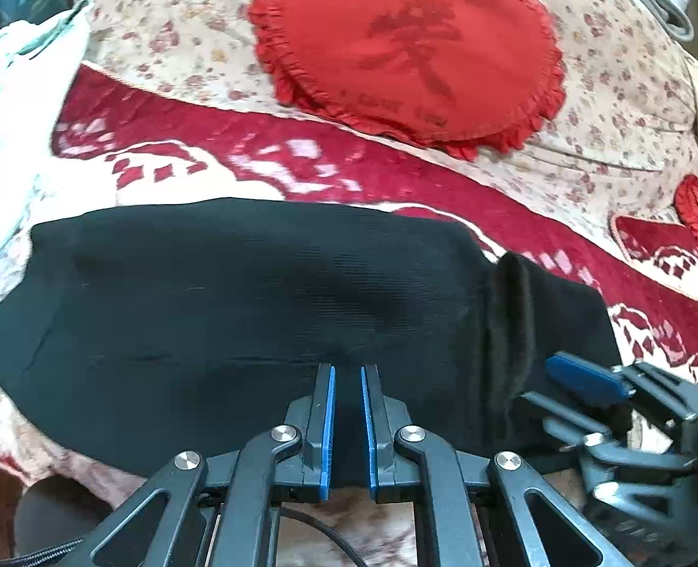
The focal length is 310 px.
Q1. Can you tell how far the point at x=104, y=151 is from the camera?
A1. 22.4 centimeters.

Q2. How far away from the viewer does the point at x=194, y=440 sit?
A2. Estimated at 10.4 centimeters.

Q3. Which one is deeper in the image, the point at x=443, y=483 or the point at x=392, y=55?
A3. My answer is the point at x=392, y=55.

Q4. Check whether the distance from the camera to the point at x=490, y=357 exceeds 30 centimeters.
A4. no

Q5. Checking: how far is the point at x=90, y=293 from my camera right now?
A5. That's 12.2 centimeters.

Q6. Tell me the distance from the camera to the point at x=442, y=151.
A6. Looks like 39.9 centimeters.

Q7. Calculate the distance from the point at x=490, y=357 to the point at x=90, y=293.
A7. My estimate is 21.5 centimeters.

